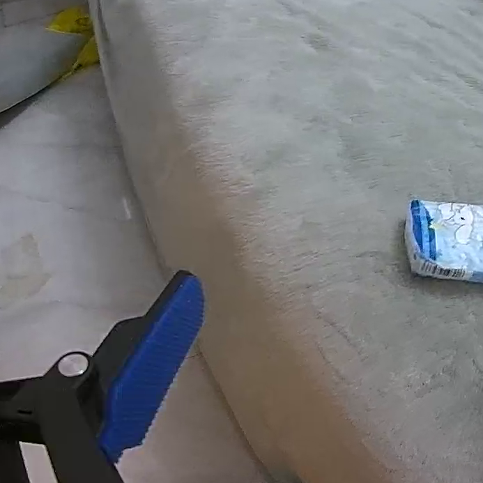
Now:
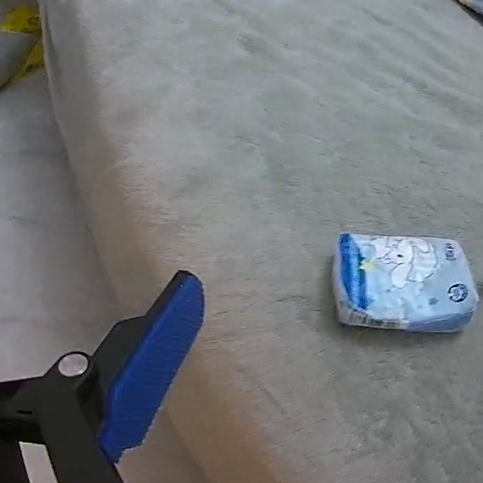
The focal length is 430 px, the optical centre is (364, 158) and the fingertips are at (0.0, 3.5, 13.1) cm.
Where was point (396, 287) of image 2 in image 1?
[460, 244]
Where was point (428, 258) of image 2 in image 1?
out of view
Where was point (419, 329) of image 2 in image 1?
[480, 280]
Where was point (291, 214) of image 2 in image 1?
[366, 184]
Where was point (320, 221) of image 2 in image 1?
[392, 191]
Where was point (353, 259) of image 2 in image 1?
[423, 220]
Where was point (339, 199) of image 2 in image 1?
[407, 173]
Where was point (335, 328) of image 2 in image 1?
[407, 279]
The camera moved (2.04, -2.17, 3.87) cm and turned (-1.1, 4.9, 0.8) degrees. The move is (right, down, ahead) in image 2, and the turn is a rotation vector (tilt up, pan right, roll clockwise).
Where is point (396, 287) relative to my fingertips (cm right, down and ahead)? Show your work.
Match in image 1: (460, 244)
Lens distortion: small
With the camera's turn undone = (460, 244) rotated by (1.1, -4.9, -0.8) degrees = (423, 233)
Disparity in y = 233 − 287 = -54 px
Pixels from centre = 233 − 158 = 75 px
Depth = (focal length × move down − pixels from centre × move ahead) / disparity = (430 × (-2.17) − 75 × 3.87) / (-54) = (-933.1 − 290.25) / (-54) = -1223.35 / (-54) = 22.7 cm
Right of the camera ≈ 1.8 cm
Down from the camera ≈ 7.0 cm
Offset = (right, down, depth) − fingertips = (1.8, 7.0, 22.7) − (0.0, 3.5, 13.1) = (1.8, 3.5, 9.6) cm
If I closed now, would that point be between the fingertips? no
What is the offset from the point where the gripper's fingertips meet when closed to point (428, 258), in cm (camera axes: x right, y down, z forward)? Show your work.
Match in image 1: out of view, so can't triangulate
Depth ≈ 23.6 cm
Right of the camera ≈ 3.7 cm
Down from the camera ≈ 5.6 cm
Offset = (right, down, depth) − fingertips = (3.7, 5.6, 23.6) − (0.0, 3.5, 13.1) = (3.7, 2.1, 10.5) cm
If I closed now, would that point be between the fingertips? no
